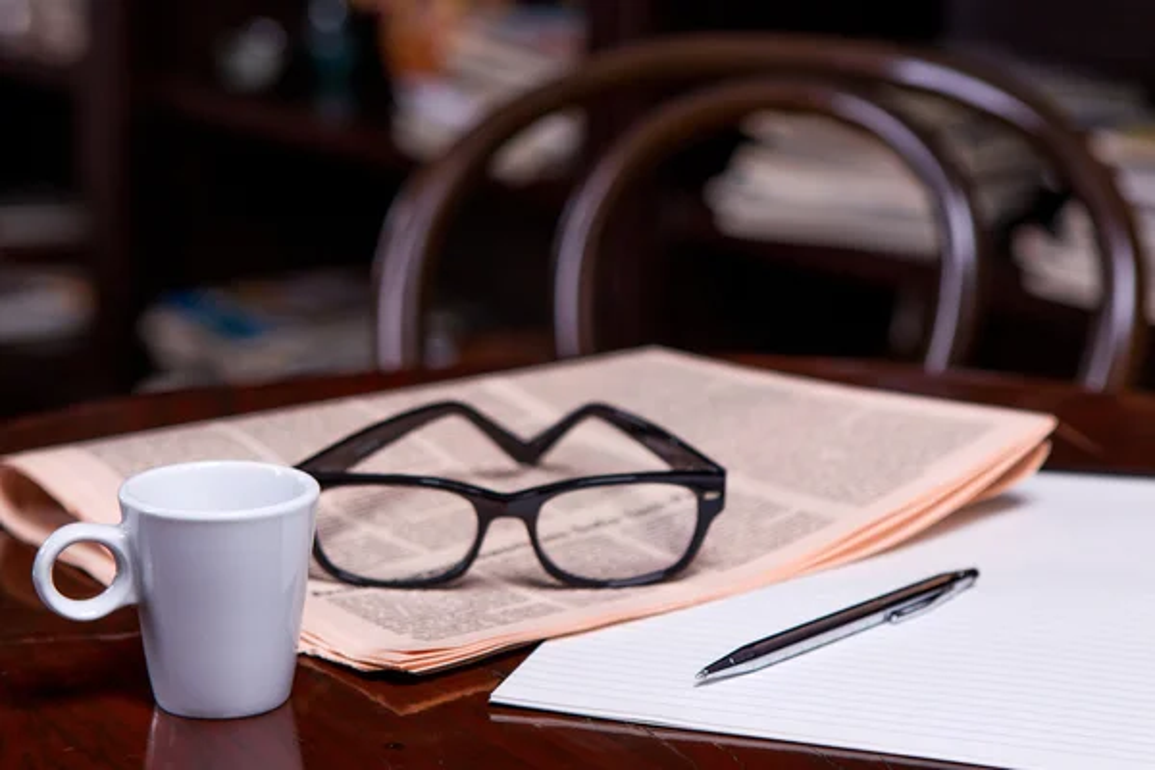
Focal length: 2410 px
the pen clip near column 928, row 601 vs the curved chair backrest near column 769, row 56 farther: the curved chair backrest
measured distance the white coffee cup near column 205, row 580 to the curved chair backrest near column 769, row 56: 739 millimetres
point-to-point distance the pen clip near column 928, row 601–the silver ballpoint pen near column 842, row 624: 41 millimetres
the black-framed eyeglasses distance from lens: 839 millimetres
